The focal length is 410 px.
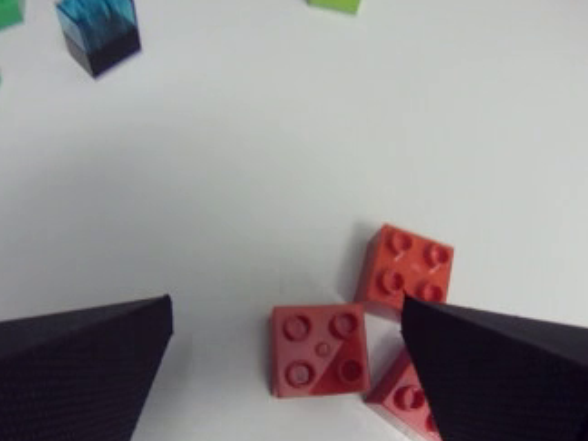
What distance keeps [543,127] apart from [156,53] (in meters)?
0.24

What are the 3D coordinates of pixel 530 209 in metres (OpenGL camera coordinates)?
(0.127, 0.005, -0.197)

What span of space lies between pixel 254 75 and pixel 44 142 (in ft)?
0.37

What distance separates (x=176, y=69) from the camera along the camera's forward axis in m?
0.20

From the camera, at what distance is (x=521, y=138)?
21.8 centimetres

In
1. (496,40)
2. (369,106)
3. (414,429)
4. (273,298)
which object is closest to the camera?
(414,429)

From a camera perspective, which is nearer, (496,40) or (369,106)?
(369,106)

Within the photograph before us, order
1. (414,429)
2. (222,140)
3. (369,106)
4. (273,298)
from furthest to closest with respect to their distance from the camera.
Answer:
(369,106) → (222,140) → (273,298) → (414,429)

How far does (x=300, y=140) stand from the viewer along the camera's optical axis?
19.2 cm

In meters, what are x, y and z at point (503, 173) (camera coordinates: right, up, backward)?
(0.114, 0.025, -0.204)

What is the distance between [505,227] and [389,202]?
0.212ft

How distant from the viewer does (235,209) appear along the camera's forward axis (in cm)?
17.2

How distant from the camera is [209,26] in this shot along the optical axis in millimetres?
217

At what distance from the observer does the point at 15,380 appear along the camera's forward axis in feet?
0.15

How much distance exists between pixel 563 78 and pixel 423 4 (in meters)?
0.12

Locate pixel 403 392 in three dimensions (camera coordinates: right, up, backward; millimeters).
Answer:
(38, -60, -132)

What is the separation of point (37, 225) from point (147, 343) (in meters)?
0.10

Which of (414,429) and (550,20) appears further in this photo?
(550,20)

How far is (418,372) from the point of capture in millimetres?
100

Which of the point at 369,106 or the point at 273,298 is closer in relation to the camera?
the point at 273,298

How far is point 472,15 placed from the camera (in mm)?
266

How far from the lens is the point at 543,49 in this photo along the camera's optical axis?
0.878 feet

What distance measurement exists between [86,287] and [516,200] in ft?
0.69
